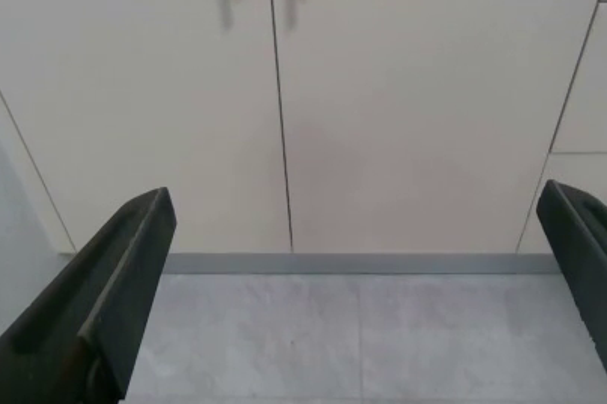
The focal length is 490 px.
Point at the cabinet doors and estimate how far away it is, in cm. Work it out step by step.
Location: (428, 97)
Opposite edges: (282, 98), (564, 98)
Size in the image = 564 - 282 = 282 px
Real size ~ 40.5 cm
Distance = focal length * real size / size in the image = 490 * 40.5 / 282 = 70.4 cm
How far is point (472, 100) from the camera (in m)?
0.703
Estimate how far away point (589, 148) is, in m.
0.756
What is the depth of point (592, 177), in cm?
79.1
